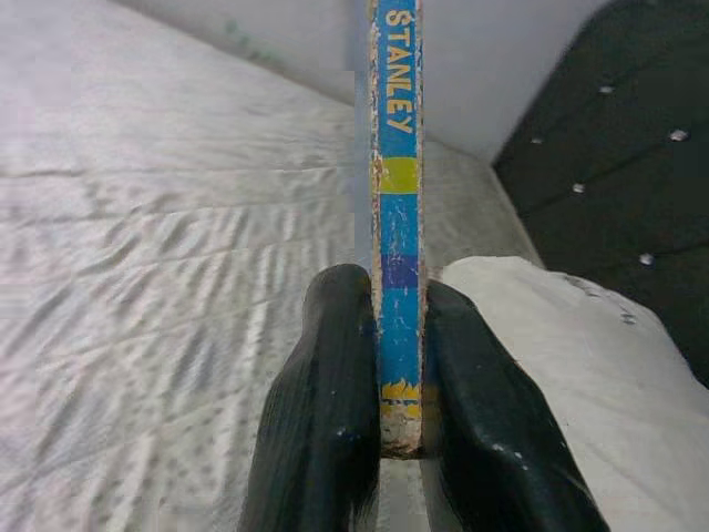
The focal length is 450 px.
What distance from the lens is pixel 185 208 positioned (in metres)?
0.623

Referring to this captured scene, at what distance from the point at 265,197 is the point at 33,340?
0.397 m

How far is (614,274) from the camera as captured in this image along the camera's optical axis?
2.608 ft

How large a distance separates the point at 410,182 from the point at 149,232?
552 mm

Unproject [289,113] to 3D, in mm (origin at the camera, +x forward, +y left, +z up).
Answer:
(1020, 157, 346)

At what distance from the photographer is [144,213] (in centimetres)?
58.3

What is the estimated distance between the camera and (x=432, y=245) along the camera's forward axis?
0.843 metres

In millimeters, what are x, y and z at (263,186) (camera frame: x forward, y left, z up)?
(750, 159, 133)

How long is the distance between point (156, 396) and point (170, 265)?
0.177m

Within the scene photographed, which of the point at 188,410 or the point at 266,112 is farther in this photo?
the point at 266,112

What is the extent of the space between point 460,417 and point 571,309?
0.590m

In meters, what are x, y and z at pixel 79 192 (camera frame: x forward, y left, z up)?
(0.565, 0.352, 0.093)

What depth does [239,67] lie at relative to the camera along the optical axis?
1112 mm

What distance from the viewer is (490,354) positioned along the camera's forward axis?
0.070 meters

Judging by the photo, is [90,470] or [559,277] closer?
[90,470]

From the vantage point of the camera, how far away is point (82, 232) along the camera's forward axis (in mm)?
516

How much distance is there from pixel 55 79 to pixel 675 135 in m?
1.042

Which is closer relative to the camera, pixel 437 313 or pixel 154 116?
pixel 437 313

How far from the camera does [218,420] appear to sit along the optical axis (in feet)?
1.369

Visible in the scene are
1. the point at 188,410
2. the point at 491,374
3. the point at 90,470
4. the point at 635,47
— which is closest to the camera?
the point at 491,374

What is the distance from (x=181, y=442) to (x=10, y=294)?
0.219 m

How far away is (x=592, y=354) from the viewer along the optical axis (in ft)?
1.699

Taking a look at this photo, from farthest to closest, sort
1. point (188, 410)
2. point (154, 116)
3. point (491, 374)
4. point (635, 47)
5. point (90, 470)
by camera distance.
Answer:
point (635, 47), point (154, 116), point (188, 410), point (90, 470), point (491, 374)
